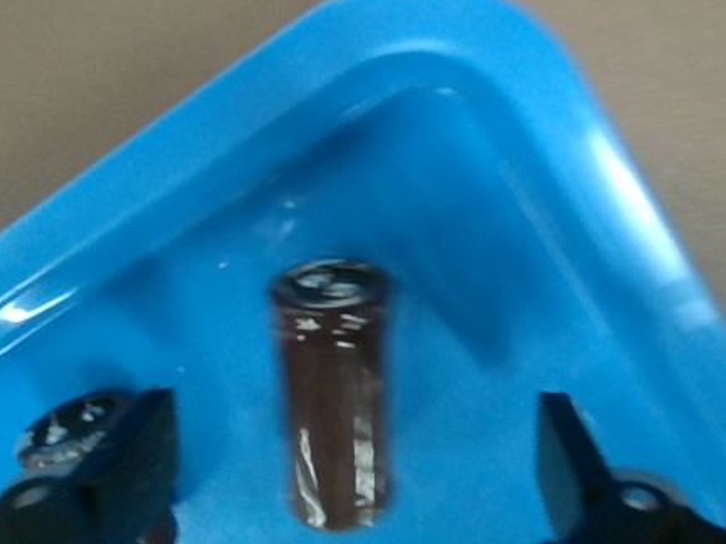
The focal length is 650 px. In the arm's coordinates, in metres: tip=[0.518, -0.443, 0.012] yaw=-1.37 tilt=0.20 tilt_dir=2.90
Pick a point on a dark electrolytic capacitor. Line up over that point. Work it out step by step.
Dark electrolytic capacitor: pixel (336, 388)
Going straight down, the gripper lands at: (356, 431)
Offset right in the picture: about -0.002 m
Offset up in the picture: about 0.018 m
Picture right, in the arm's axes = (cos(yaw), sin(yaw)) = (cos(-1.37), sin(-1.37)) = (0.199, -0.980)
Picture up, in the arm's axes = (-sin(yaw), cos(yaw)) = (0.980, 0.199)
Move = offset right * picture right + offset up * picture up = -0.002 * (0.199, -0.980) + 0.018 * (0.980, 0.199) = (0.017, 0.006) m
New position = tip + move = (0.518, -0.443) + (0.017, 0.006) = (0.535, -0.437) m
Length of the move = sqrt(0.017^2 + 0.006^2) = 0.018 m
Lined up already (within 0.02 m)? 0.018 < 0.02, so yes
